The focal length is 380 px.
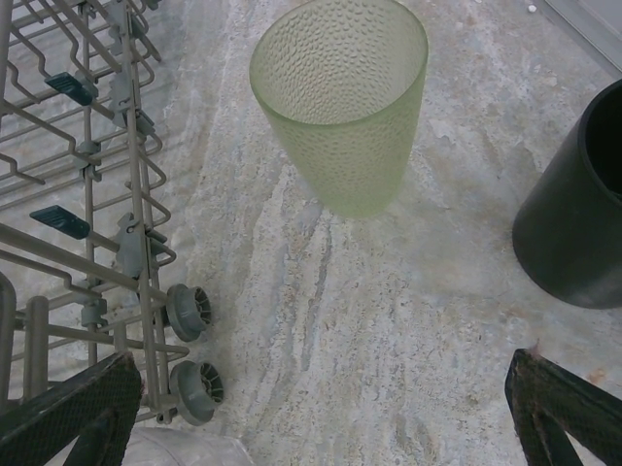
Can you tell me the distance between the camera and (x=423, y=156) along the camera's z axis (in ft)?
0.88

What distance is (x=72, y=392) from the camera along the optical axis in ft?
0.23

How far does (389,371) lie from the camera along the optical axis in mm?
218

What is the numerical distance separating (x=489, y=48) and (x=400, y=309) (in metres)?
0.22

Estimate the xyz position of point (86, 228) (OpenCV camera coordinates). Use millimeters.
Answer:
(-100, -2, 165)

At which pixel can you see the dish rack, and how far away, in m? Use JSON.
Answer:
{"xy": [126, 248], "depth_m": 0.187}

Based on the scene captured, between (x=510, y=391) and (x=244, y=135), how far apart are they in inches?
10.41

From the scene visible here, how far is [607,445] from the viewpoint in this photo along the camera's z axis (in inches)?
2.47

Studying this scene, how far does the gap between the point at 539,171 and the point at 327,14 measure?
0.17m

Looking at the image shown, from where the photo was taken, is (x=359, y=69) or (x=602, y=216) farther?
(x=359, y=69)

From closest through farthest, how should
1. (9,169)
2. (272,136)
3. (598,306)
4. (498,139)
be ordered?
1. (598,306)
2. (498,139)
3. (272,136)
4. (9,169)

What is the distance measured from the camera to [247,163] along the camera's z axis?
294 mm

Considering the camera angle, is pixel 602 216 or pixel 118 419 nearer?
pixel 118 419

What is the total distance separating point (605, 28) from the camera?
0.926 feet

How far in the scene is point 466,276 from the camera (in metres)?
0.23

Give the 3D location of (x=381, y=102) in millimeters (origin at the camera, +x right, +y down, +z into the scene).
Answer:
(39, -76, 220)

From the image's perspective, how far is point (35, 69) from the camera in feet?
1.28

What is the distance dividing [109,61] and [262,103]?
140 mm
